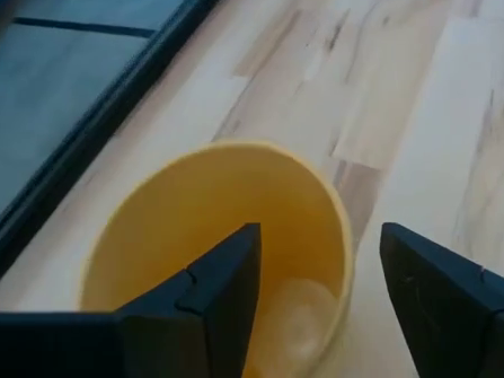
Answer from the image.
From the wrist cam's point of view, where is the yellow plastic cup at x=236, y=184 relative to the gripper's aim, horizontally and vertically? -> 28 mm to the left / 12 mm up
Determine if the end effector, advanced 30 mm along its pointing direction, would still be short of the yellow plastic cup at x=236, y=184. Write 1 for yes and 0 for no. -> 0
